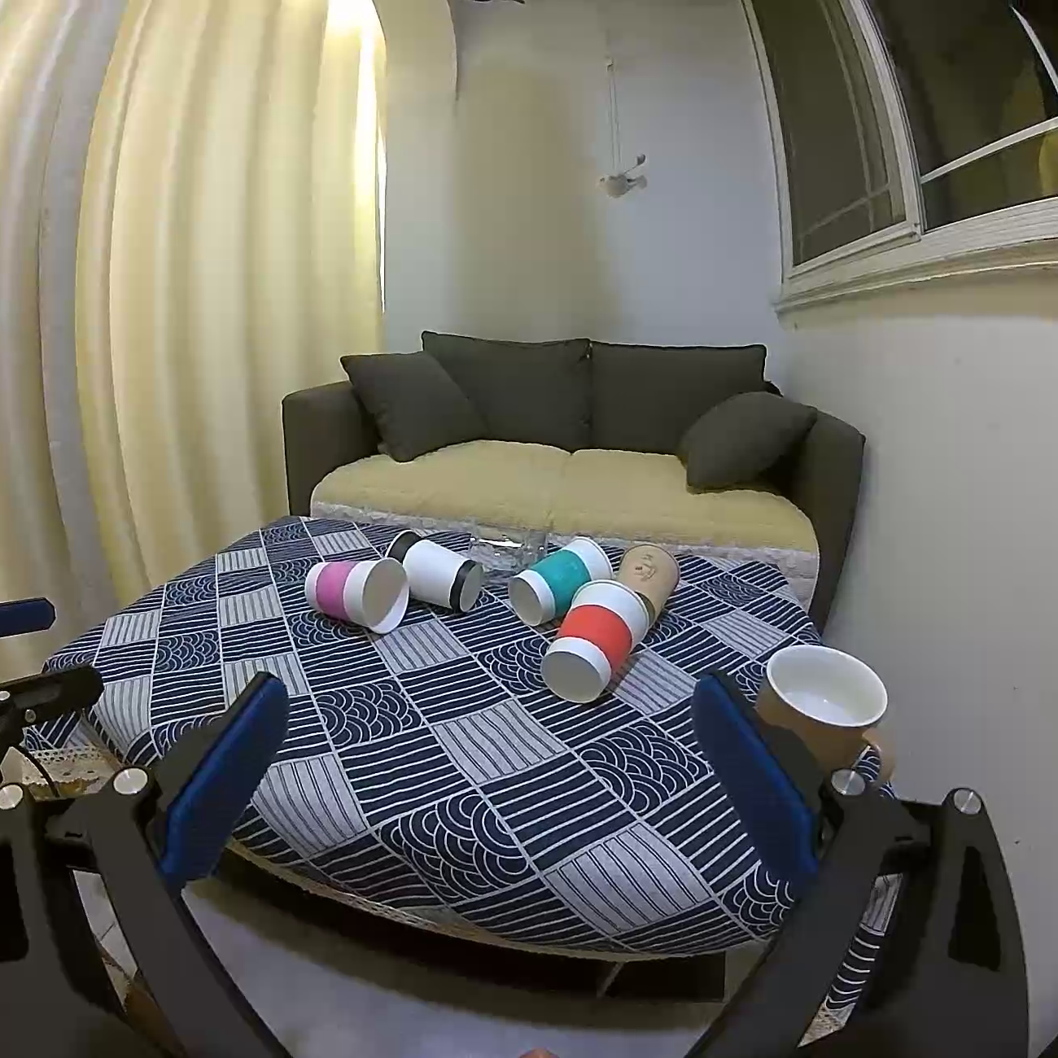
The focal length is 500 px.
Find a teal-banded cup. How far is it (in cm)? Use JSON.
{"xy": [557, 579], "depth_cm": 48.1}
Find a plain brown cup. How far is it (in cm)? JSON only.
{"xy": [648, 571], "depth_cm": 48.0}
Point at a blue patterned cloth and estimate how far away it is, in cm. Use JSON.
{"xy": [492, 756], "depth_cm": 32.5}
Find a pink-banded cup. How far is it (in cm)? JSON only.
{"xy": [356, 592], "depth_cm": 45.6}
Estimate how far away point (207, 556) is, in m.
1.151
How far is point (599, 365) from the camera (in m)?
1.403
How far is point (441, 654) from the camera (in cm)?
45.0
